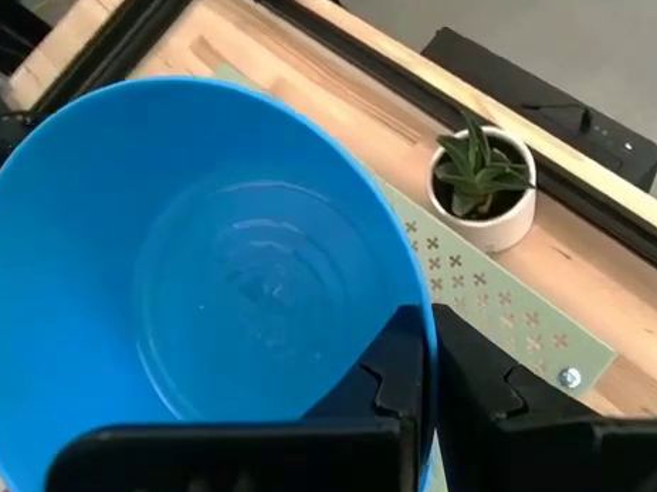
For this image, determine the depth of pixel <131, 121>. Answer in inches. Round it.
Looks like 4 inches.
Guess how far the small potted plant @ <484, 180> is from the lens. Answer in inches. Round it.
I'd say 12 inches.
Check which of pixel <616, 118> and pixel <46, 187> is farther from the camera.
That would be pixel <616, 118>.
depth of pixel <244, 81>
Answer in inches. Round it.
The depth is 21 inches.
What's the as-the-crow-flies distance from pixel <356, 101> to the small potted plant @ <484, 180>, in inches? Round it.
About 8 inches apart.
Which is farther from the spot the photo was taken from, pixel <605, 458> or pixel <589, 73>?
The more distant is pixel <589, 73>.
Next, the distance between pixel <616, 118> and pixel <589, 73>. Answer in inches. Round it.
About 6 inches apart.
